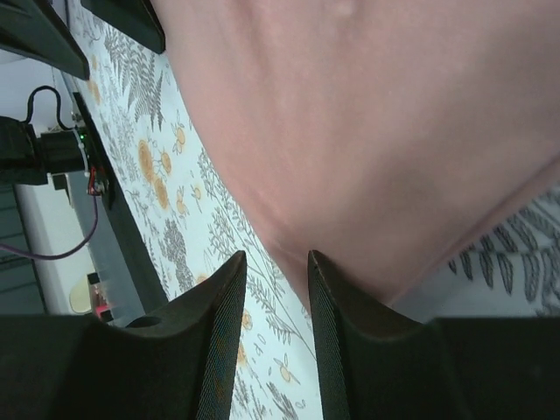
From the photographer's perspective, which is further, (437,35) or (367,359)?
(437,35)

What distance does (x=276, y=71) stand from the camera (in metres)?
0.141

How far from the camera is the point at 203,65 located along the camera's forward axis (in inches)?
7.37

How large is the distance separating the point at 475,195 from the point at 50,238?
2.816 m

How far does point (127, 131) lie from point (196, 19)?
0.207 meters

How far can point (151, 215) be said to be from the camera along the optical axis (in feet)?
1.148

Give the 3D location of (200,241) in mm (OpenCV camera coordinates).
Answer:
(-60, 21, 260)

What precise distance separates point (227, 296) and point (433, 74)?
0.276 feet

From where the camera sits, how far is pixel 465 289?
0.335 ft

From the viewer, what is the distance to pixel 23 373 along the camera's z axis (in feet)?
0.100

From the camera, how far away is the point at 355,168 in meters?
0.120

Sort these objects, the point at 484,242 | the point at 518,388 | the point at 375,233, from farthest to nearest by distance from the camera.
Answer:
the point at 375,233 → the point at 484,242 → the point at 518,388

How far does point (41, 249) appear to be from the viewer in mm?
2319

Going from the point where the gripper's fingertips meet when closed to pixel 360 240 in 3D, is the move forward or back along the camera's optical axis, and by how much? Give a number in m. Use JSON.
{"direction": "back", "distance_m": 0.022}

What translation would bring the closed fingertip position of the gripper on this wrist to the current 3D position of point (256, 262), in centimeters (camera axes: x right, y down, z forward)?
(-1.2, 0.9, 5.0)

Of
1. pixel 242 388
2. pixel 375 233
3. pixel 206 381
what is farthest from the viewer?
pixel 242 388

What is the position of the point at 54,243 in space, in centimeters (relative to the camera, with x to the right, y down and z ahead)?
(-156.8, 20.7, 236.5)

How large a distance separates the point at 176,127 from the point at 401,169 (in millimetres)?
189

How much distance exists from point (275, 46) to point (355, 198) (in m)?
0.071

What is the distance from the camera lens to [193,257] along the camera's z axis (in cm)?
28.0

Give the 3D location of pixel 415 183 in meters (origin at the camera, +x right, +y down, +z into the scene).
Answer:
(0.041, -0.009, 0.104)

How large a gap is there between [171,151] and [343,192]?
0.591 feet

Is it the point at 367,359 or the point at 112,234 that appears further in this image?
the point at 112,234

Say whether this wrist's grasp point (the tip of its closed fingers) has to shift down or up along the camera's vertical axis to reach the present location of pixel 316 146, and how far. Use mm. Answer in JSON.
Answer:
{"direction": "up", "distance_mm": 45}

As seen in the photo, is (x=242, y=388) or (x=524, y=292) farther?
(x=242, y=388)

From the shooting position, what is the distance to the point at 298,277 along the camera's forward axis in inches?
6.36

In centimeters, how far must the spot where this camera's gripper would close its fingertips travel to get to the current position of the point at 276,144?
5.0
